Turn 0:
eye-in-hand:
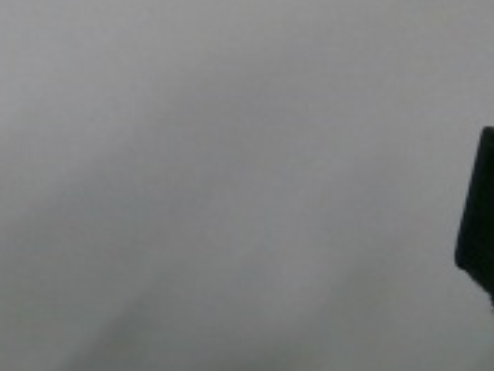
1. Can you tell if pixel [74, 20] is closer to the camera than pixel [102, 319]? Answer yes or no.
no
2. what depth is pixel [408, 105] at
17.0 centimeters
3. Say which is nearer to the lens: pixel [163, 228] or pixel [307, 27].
pixel [163, 228]
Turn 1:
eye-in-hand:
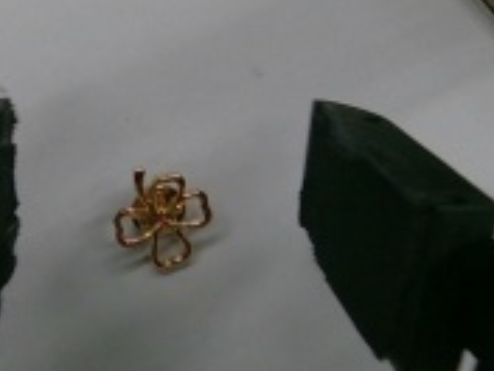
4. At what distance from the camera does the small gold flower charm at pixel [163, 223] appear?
12.1 centimeters
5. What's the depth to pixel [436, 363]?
8.1 centimeters
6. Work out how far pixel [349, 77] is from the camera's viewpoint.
14.4 centimeters
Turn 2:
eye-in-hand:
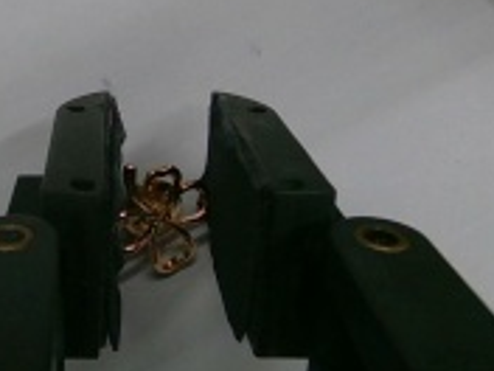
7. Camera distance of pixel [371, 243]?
7.7 centimeters
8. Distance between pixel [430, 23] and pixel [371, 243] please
7.9 centimeters
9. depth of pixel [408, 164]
12.7 centimeters
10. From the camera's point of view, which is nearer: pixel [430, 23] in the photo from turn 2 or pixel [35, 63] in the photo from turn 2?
pixel [35, 63] in the photo from turn 2
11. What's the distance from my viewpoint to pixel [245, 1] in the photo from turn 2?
13.2 centimeters
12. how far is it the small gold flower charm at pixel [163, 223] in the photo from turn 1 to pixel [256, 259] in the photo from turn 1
2.0 centimeters
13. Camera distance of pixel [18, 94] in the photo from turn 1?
13.1 centimeters
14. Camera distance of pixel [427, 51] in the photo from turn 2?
13.7 centimeters
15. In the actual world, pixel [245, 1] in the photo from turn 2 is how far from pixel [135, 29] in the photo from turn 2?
2.5 centimeters
